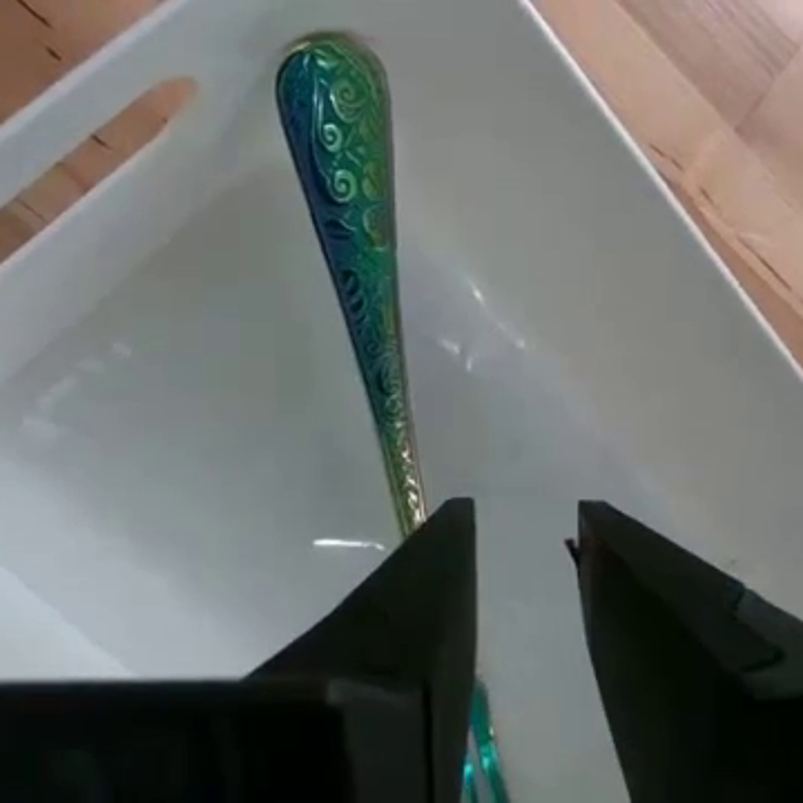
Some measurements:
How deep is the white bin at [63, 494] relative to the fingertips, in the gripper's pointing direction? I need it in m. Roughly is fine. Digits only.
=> 0.05
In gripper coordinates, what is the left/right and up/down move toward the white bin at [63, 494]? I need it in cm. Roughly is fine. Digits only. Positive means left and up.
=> (10, -2)
